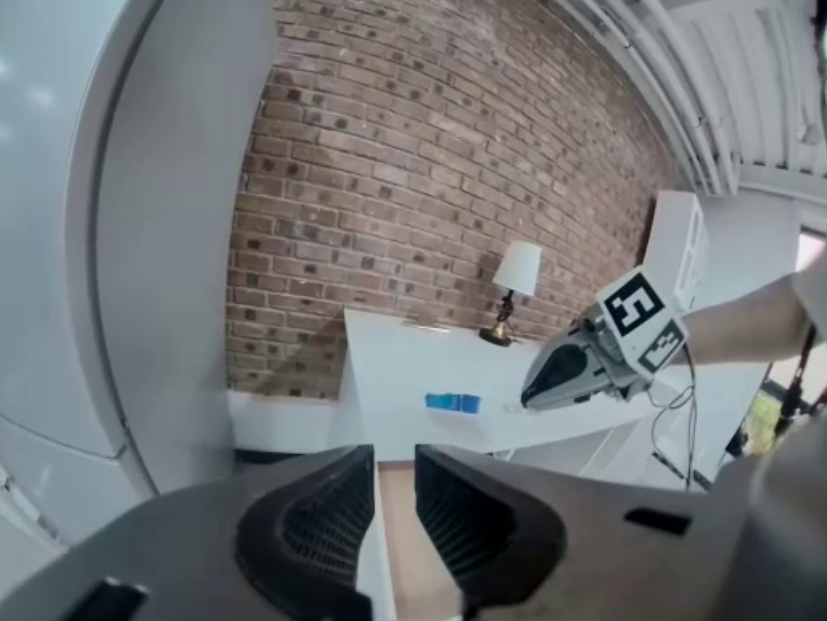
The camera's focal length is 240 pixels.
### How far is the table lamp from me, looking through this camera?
764 mm

